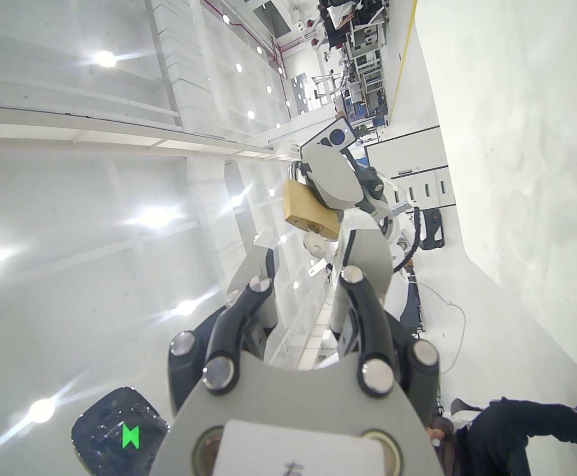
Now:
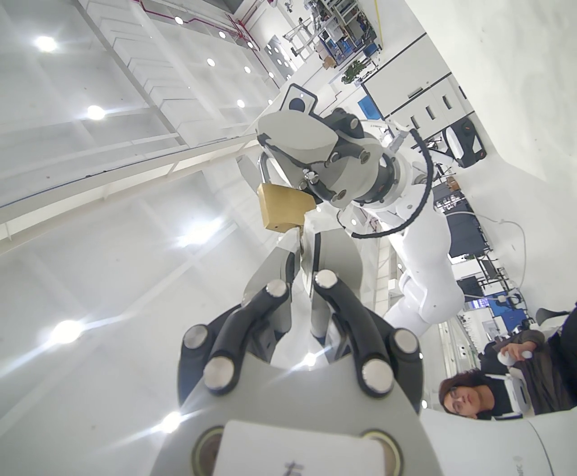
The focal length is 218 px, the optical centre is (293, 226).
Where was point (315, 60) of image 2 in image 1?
[331, 109]
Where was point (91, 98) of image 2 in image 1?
[108, 45]
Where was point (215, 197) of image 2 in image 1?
[188, 188]
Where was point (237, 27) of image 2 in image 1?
[275, 51]
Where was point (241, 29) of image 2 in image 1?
[278, 53]
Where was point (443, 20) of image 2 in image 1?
[459, 124]
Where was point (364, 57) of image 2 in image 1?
[371, 125]
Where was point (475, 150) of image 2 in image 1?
[436, 238]
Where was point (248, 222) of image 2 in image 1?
[213, 225]
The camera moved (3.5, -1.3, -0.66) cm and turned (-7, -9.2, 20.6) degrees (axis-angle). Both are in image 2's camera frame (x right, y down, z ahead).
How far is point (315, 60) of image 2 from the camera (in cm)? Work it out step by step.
Same point in image 1: (331, 109)
Lens distortion: small
Corrected for the turn = (331, 109) rotated by (7, 9.2, -20.6) degrees = (318, 55)
Shift in y = 55 - 60 = -5 px, too small to triangulate
Estimated depth: about 514.9 cm
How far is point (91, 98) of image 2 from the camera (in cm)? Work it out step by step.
Same point in image 1: (108, 45)
Lens distortion: too large to triangulate
Estimated depth: about 328.4 cm
